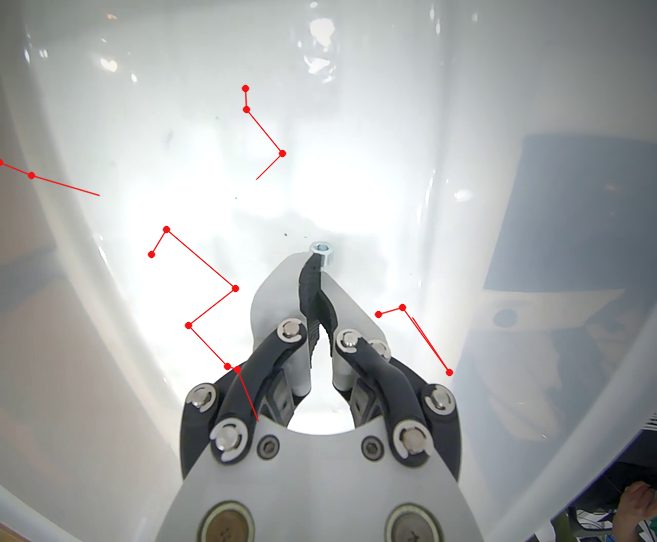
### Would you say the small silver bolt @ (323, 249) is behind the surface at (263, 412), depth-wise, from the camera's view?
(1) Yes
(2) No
1

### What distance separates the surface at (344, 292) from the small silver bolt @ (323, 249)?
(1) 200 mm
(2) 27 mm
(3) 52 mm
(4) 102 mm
2

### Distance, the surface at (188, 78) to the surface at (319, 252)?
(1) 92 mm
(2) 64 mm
1

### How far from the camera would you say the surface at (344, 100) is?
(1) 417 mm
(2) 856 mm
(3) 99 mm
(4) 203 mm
3

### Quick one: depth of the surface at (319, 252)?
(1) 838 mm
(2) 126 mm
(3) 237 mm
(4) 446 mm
2

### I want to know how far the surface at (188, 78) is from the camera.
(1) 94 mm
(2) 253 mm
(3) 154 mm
1

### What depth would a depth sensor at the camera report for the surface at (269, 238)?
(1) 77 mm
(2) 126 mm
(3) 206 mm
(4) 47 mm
2

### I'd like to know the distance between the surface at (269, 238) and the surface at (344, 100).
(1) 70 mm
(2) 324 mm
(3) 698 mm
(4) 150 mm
1

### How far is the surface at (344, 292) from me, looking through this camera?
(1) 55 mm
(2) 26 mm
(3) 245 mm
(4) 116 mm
4

